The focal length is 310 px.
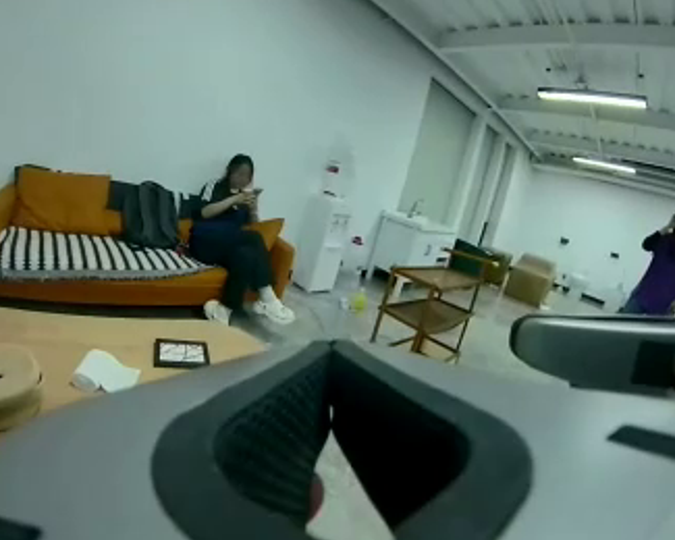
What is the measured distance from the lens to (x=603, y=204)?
456.3cm

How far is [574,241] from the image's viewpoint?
4946 mm

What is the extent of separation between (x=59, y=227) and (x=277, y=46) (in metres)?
1.88

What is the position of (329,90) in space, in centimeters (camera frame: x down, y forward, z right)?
(-148.8, 231.1, -6.0)

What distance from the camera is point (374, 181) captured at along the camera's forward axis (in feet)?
10.06

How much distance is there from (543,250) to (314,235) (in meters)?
4.78

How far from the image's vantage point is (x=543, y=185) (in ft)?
16.76

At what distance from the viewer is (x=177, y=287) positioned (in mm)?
1541

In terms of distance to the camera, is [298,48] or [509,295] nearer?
[298,48]

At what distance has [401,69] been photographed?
2.72 m

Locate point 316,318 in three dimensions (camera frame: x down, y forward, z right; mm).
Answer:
(359, 2334, -149)

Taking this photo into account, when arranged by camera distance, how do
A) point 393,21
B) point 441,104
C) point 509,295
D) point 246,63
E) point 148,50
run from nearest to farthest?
point 148,50 < point 246,63 < point 393,21 < point 441,104 < point 509,295

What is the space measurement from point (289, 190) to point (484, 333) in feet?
7.20

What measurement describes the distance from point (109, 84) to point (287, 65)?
4.209 ft

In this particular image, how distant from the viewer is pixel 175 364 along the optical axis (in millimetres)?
793

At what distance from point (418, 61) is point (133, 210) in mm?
3091

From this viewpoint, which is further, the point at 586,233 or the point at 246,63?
the point at 586,233

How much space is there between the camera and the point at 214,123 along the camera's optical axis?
1.87 metres

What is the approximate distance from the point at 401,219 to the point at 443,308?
4.998 feet

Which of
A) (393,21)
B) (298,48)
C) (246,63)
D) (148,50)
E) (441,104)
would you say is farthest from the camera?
(441,104)

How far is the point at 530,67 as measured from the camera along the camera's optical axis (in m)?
2.75

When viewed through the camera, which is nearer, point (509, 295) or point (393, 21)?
point (393, 21)

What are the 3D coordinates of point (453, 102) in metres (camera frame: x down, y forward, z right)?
(-2.153, 3.622, 1.596)
